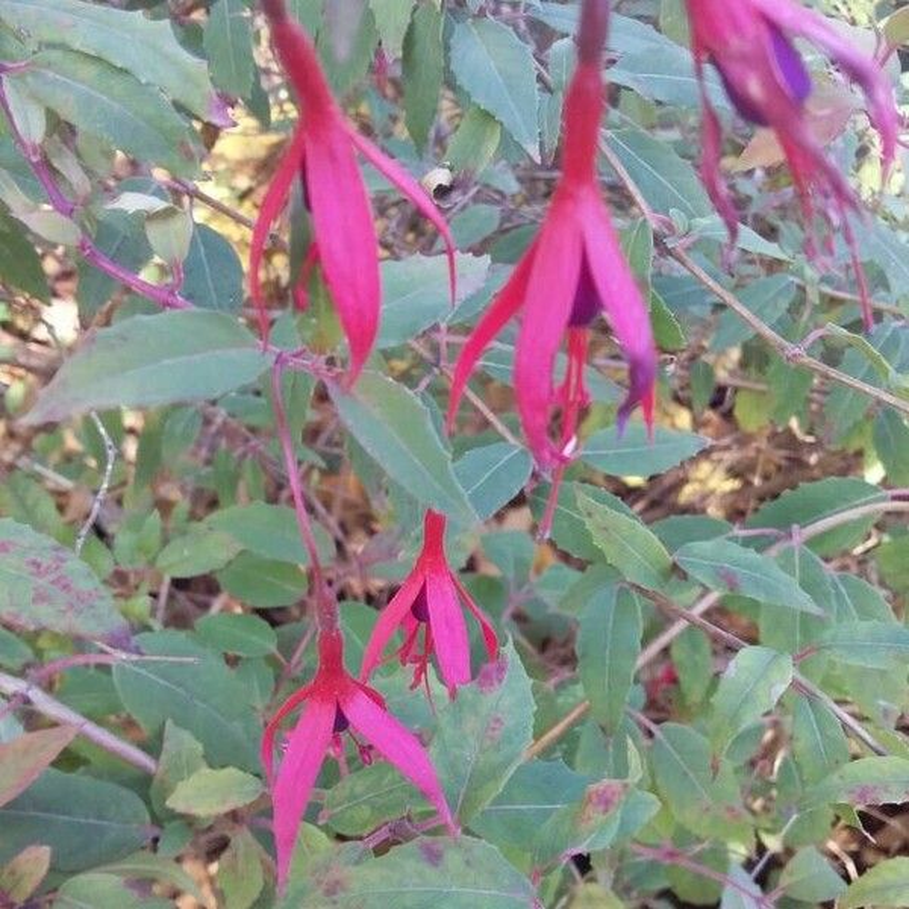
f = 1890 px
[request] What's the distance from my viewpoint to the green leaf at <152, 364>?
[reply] 0.301m
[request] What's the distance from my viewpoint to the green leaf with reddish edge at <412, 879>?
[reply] 0.349m
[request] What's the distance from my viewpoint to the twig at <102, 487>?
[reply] 0.524m
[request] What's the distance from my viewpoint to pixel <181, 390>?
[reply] 0.301m
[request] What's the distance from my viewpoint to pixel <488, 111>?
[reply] 0.422m
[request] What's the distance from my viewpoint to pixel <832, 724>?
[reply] 0.452m
